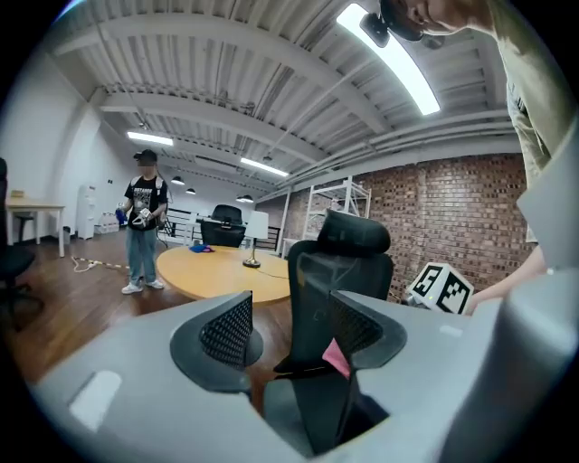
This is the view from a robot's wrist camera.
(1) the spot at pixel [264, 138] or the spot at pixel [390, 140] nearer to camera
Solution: The spot at pixel [390, 140].
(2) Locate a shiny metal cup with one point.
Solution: Not in frame.
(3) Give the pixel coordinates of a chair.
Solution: [339, 270]
